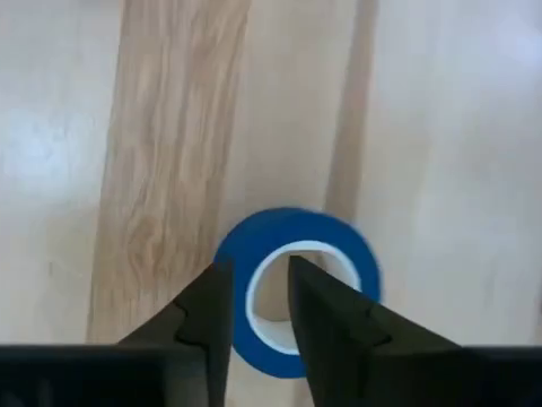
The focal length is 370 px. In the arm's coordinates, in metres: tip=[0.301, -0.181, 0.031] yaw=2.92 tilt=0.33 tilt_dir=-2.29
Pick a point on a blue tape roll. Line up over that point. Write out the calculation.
Blue tape roll: at (276, 227)
Going straight down, the gripper lands at: (250, 259)
Offset right in the picture ≈ 0.009 m
Offset up in the picture ≈ 0.011 m
Picture right, in the arm's axes = (cos(yaw), sin(yaw)) = (cos(2.92), sin(2.92)) = (-0.976, 0.220)
Picture up, in the arm's axes = (-sin(yaw), cos(yaw)) = (-0.220, -0.976)
Move = offset right × picture right + offset up × picture up = 0.009 × (-0.976, 0.220) + 0.011 × (-0.220, -0.976) = (-0.011, -0.009) m
New position = tip + move = (0.301, -0.181) + (-0.011, -0.009) = (0.290, -0.190) m
Length of the move = √((-0.011)² + (-0.009)²) = 0.014 m
Lined up before the move (within 0.02 m)? 0.014 < 0.02, so yes
